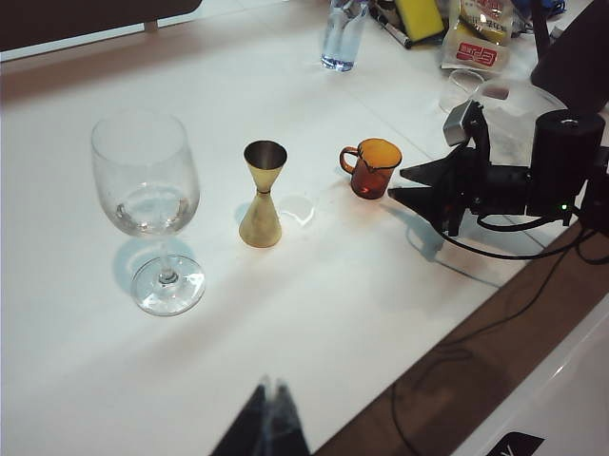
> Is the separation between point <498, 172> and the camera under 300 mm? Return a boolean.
False
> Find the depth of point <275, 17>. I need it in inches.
Close to 33.8 in.
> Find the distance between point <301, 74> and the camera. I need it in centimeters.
About 75.0 cm.
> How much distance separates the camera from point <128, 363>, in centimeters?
40.6 cm, roughly.
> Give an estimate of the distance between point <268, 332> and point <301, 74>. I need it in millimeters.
Roughly 484 mm in a straight line.
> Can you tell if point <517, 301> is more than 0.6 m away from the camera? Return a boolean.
True
